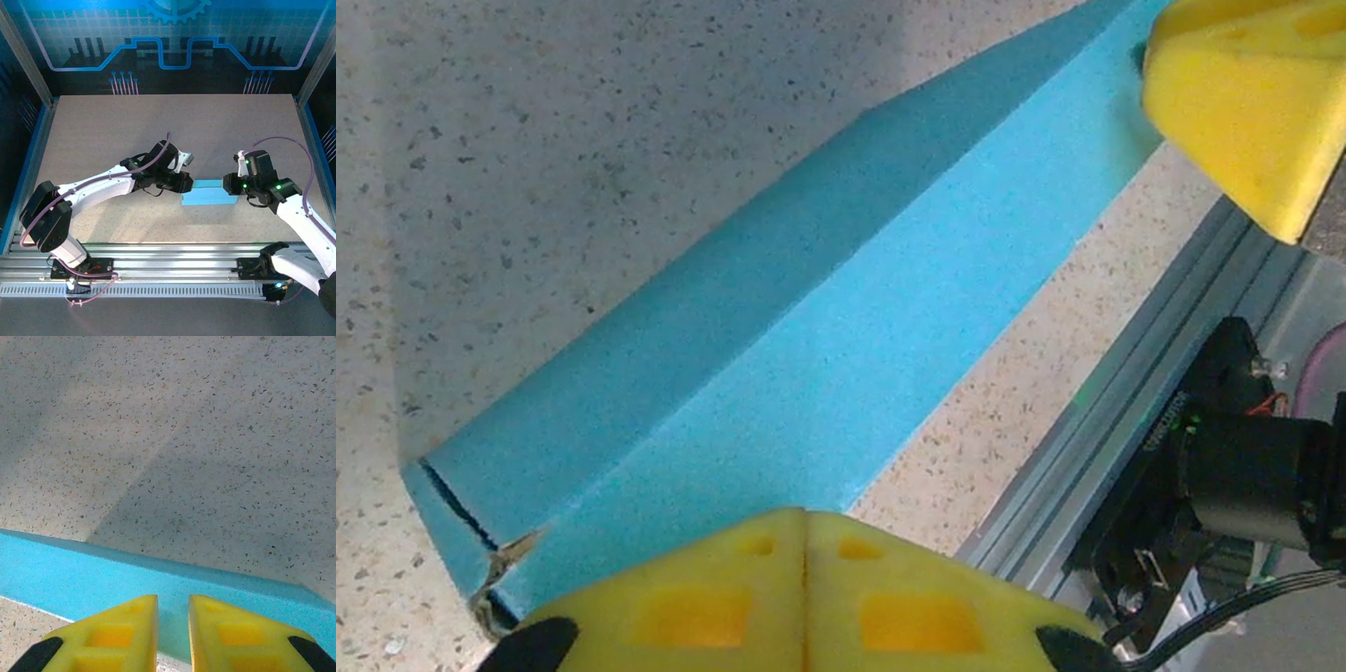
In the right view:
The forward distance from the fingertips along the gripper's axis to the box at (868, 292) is 2.6 cm.
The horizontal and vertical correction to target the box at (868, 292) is 0.9 cm to the right and 2.5 cm up.
